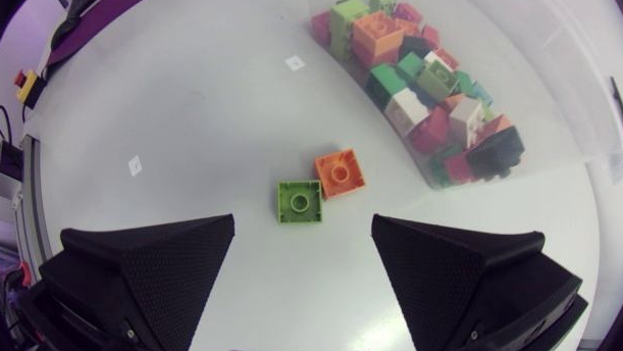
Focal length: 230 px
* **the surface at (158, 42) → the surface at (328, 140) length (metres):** 0.27
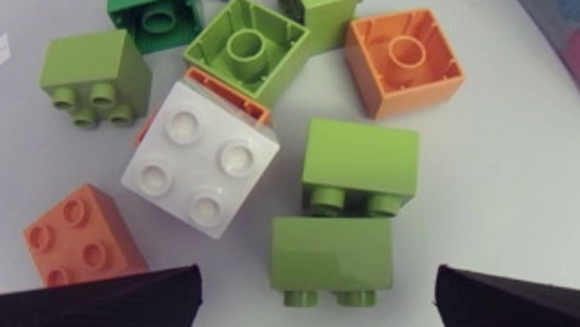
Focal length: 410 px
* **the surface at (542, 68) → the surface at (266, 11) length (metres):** 0.12
